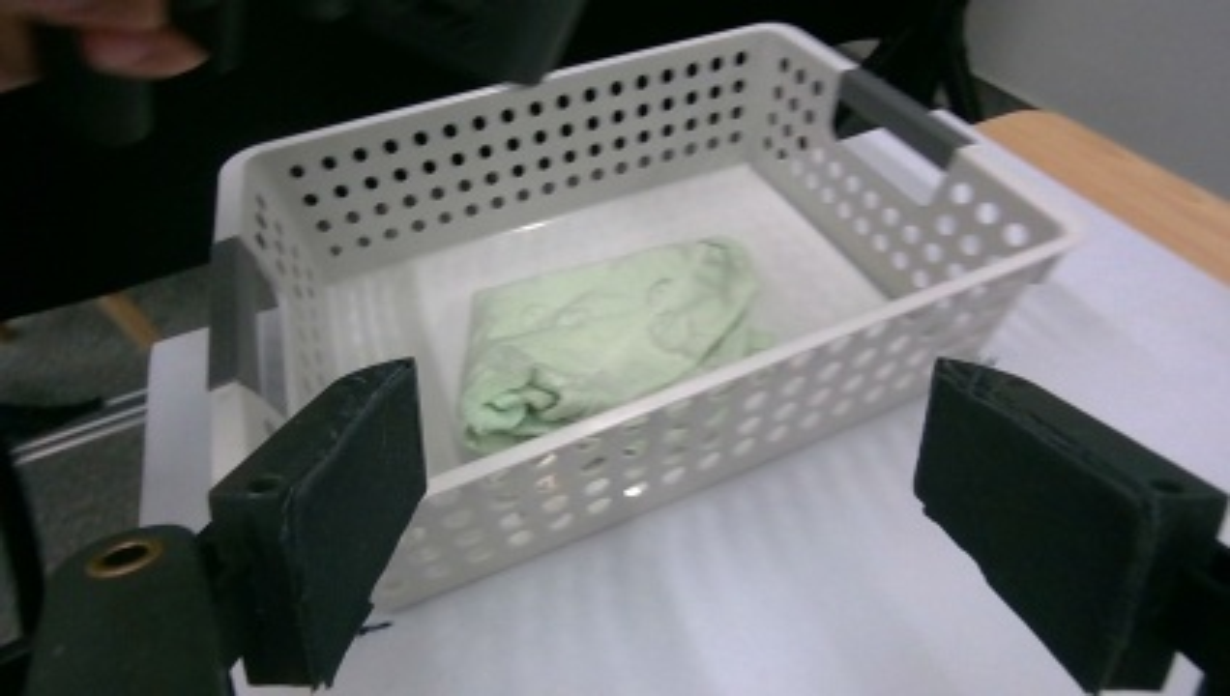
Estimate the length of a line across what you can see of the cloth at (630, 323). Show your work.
Physical size ≈ 13.6 cm
Edges: (461, 380), (755, 282)
Apparent size = √((755 - 461)² + (380 - 282)²) = 310 px
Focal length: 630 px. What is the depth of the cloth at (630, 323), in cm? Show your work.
Distance from the camera = focal length × physical size / apparent size = 630 × 13.6 / 310 = 27.6 cm
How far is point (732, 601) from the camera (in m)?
0.222
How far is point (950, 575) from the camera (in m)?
0.222
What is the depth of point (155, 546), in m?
0.061
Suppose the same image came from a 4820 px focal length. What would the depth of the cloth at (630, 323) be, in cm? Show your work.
Distance from the camera = focal length × physical size / apparent size = 4820 × 13.6 / 310 = 211.5 cm
